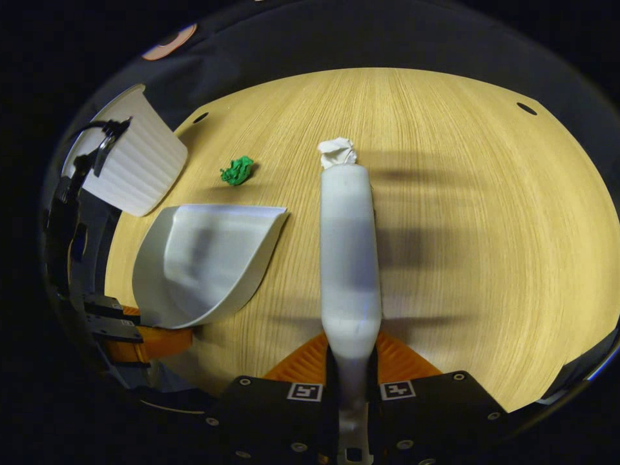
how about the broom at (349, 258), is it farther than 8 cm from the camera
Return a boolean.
True
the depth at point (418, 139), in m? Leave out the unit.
0.205
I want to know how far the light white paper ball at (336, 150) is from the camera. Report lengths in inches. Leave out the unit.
7.6
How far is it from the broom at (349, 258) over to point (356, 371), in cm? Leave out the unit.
7.7
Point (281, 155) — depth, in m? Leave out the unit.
0.251
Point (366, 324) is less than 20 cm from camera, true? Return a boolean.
True
